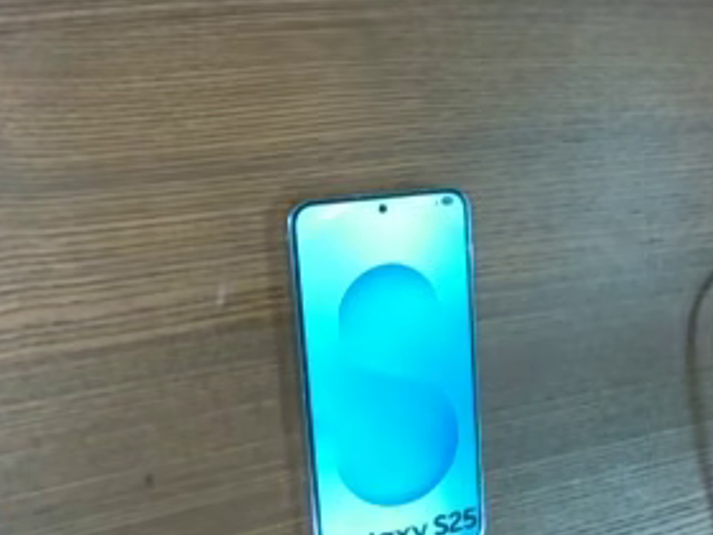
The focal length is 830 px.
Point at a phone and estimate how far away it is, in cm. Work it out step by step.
Pixel: (380, 245)
Edge pixels: (304, 391), (474, 376)
Size in pixels = sqrt((474 - 304)**2 + (391 - 376)**2) = 171 px
True size ~ 6.8 cm
Distance from the camera = focal length * true size / size in pixels = 830 * 6.8 / 171 = 33.0 cm
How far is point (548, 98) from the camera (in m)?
0.334
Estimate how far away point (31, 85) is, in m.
0.260
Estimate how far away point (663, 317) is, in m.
0.372
